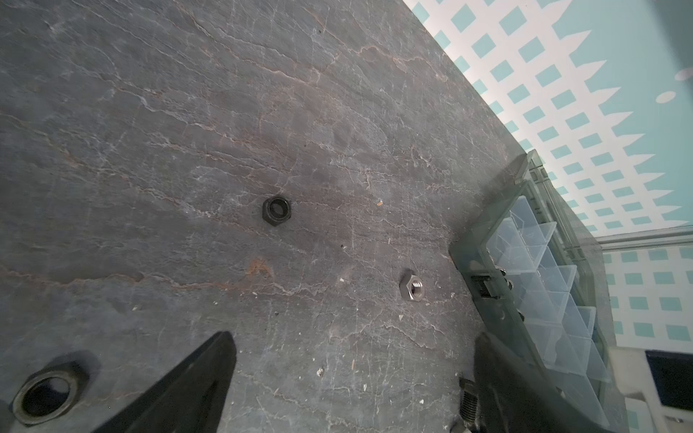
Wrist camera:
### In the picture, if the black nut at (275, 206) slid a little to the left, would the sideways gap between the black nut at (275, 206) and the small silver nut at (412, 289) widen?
Yes.

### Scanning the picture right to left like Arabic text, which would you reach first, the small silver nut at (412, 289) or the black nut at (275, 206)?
The small silver nut.

